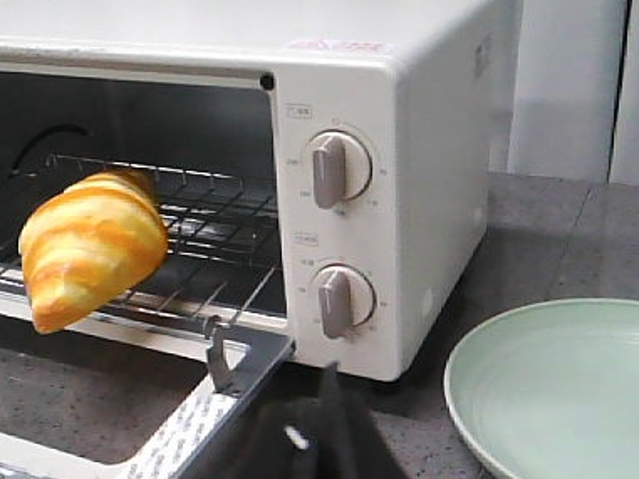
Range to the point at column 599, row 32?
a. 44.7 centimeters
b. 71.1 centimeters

b. 71.1 centimeters

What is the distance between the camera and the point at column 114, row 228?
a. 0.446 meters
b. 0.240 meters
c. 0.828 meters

a. 0.446 meters

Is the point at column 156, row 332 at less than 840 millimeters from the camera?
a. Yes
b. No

a. Yes

